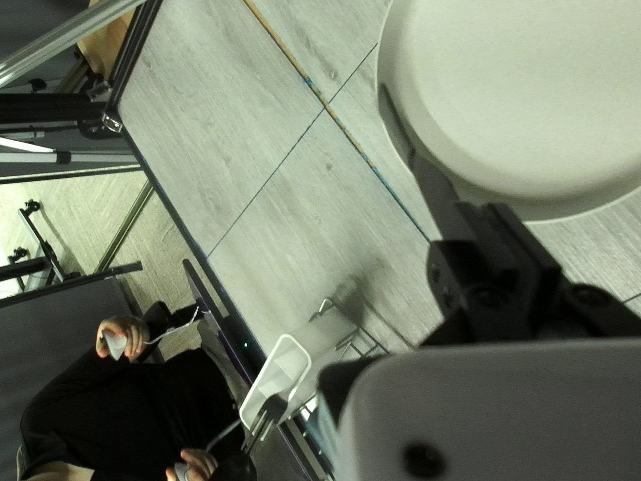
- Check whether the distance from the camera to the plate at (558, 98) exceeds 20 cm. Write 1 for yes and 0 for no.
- 1
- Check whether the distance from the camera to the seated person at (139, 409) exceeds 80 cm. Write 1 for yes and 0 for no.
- 1
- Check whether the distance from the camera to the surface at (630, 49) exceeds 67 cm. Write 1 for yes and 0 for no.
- 0
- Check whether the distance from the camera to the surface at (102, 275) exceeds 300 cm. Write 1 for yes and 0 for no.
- 0
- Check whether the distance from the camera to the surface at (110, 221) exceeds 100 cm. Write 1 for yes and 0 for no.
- 1
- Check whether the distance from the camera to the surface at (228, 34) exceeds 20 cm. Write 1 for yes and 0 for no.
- 1
